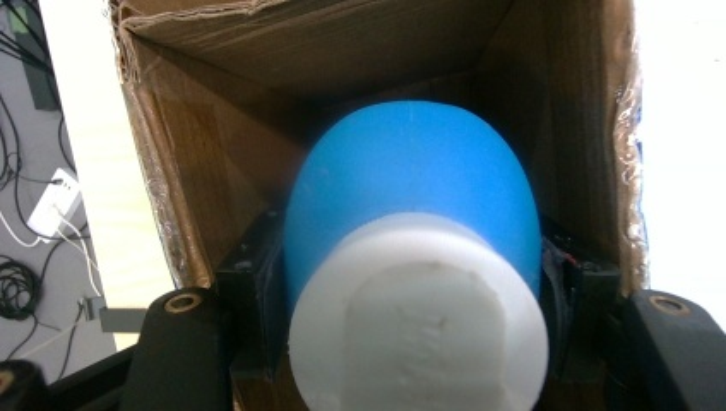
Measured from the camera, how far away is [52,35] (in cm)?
28.8

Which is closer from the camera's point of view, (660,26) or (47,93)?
(660,26)

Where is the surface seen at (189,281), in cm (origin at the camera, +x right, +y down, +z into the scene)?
(-3.6, 1.6, 7.6)

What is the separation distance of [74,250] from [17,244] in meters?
0.204

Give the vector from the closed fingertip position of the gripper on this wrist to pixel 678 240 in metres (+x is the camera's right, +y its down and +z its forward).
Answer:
(0.175, 0.013, 0.102)

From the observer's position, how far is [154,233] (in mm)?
297

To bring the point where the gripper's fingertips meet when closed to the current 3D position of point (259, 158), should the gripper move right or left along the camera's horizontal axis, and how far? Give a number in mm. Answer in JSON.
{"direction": "left", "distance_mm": 48}

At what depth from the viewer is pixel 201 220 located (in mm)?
89

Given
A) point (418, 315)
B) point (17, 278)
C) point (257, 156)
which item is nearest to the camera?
point (418, 315)

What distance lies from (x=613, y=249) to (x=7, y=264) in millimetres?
1632

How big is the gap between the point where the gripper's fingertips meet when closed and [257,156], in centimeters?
5.8

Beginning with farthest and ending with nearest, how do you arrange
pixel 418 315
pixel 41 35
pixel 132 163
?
pixel 41 35 → pixel 132 163 → pixel 418 315

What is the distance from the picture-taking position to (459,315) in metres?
0.057

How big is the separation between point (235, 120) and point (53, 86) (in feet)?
4.240

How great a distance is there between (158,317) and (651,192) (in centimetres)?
25.4

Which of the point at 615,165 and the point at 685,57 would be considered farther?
the point at 685,57

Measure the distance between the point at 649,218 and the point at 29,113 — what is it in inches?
57.96

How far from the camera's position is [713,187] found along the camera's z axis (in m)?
0.208

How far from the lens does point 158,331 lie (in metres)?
0.062

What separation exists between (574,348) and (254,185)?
0.100 meters

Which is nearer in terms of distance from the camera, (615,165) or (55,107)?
(615,165)

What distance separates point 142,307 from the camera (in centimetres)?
30.7

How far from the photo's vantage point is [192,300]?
0.228 ft

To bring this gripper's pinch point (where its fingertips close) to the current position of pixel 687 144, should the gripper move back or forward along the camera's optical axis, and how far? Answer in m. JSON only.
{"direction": "forward", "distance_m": 0.094}

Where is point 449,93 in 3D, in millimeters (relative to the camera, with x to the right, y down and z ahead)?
(53, -69, 227)

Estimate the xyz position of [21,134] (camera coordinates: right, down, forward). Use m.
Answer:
(-1.024, -0.214, 1.105)

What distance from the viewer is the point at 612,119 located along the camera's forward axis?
69 millimetres
